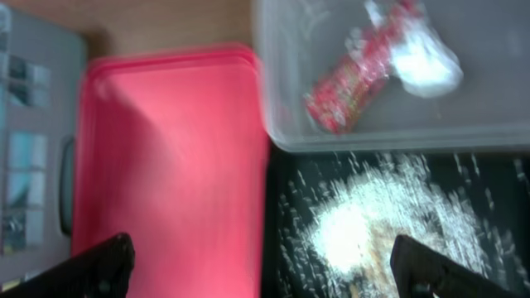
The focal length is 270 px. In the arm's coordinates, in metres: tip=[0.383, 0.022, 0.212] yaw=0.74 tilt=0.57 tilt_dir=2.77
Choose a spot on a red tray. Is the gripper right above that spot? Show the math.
Red tray: at (171, 153)
Where the gripper would land: (315, 193)
Gap right in the picture ~ -0.191 m
Gap up in the picture ~ 0.047 m
Picture right, in the arm's axes = (cos(yaw), sin(yaw)) = (cos(0.74), sin(0.74)) = (0.738, 0.674)
Picture up, in the arm's axes = (-sin(yaw), cos(yaw)) = (-0.674, 0.738)
Move = gap right * picture right + gap up * picture up = -0.191 * (0.738, 0.674) + 0.047 * (-0.674, 0.738) = (-0.173, -0.094) m
Target = tip + move = (0.383, 0.022) + (-0.173, -0.094) = (0.210, -0.072) m
Length of the move = sqrt((-0.173)**2 + (-0.094)**2) = 0.197 m
Lined up (within 0.02 m)? 0.197 >= 0.02, so no
